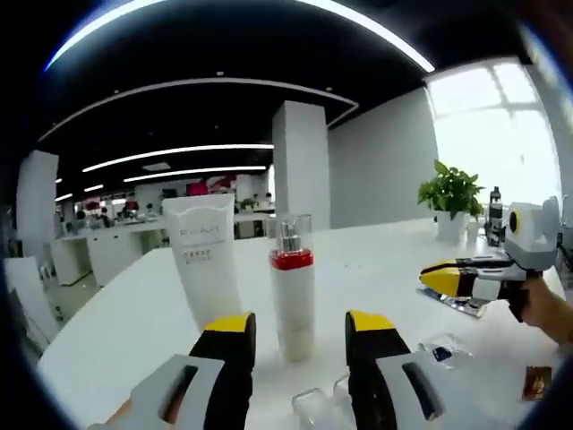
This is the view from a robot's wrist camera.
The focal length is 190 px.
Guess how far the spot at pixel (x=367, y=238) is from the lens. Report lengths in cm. 82.9 cm
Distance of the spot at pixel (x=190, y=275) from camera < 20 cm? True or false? True
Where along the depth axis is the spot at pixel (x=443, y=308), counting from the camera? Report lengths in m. 0.228 m
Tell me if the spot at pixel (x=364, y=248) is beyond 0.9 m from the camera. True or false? False
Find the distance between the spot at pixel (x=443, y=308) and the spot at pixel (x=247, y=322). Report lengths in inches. 12.7 in
